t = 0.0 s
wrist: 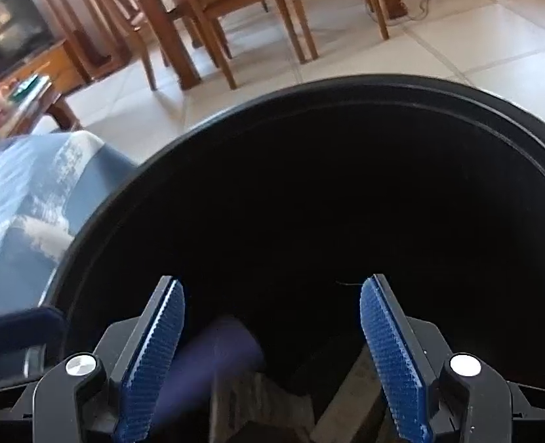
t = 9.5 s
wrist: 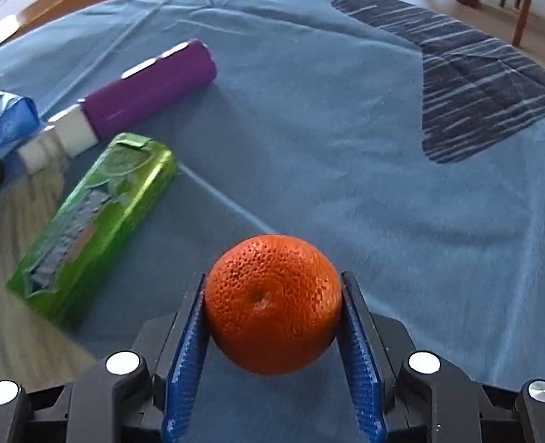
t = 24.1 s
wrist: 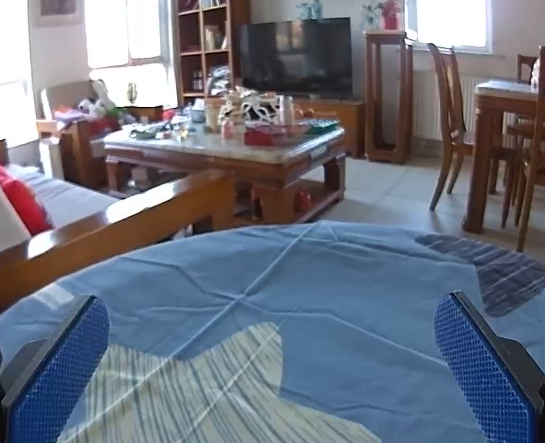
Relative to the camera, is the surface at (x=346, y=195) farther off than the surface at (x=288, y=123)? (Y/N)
Y.
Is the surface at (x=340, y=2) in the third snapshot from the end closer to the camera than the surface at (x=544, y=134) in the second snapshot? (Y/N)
N.
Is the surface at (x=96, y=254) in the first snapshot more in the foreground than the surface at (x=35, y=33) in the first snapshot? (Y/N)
Y.
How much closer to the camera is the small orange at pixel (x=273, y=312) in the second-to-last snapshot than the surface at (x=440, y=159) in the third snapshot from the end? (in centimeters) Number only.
12.0
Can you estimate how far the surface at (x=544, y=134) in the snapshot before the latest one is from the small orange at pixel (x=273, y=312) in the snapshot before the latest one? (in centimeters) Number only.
14.2
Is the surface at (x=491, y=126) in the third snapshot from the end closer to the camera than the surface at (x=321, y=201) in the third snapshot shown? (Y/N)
Y.
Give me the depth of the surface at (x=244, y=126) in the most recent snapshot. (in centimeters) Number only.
225.2
